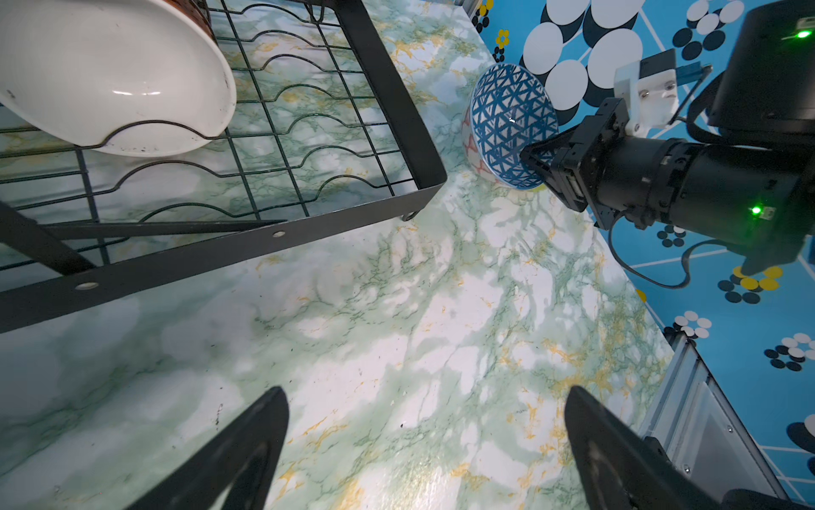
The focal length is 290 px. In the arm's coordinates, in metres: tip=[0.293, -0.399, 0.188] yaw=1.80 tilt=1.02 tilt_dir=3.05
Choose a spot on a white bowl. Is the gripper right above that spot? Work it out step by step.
White bowl: pixel (110, 74)
Where the gripper would land: (324, 399)
Error right in the picture ≈ -0.190 m
Error up in the picture ≈ 0.195 m
Picture right, in the arm's axes = (cos(yaw), sin(yaw)) = (cos(1.80), sin(1.80)) = (-0.227, 0.974)
Picture up, in the arm's axes = (-sin(yaw), cos(yaw)) = (-0.974, -0.227)
Move = error right × picture right + error up × picture up = -0.190 × (-0.227, 0.974) + 0.195 × (-0.974, -0.227) = (-0.147, -0.229) m
New position = tip + move = (0.293, -0.399) + (-0.147, -0.229) = (0.146, -0.628) m
Length of the move = √((-0.147)² + (-0.229)²) = 0.272 m
Lined up (within 0.02 m)? 0.272 ≥ 0.02, so no
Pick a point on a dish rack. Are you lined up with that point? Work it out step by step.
Dish rack: pixel (388, 88)
Where the gripper would land: (324, 399)
Error right in the picture ≈ 0.014 m
Error up in the picture ≈ 0.289 m
Picture right, in the arm's axes = (cos(yaw), sin(yaw)) = (cos(1.80), sin(1.80)) = (-0.227, 0.974)
Picture up, in the arm's axes = (-sin(yaw), cos(yaw)) = (-0.974, -0.227)
Move = error right × picture right + error up × picture up = 0.014 × (-0.227, 0.974) + 0.289 × (-0.974, -0.227) = (-0.285, -0.052) m
New position = tip + move = (0.293, -0.399) + (-0.285, -0.052) = (0.008, -0.451) m
Length of the move = √((-0.285)² + (-0.052)²) = 0.290 m
Lined up (within 0.02 m)? 0.290 ≥ 0.02, so no
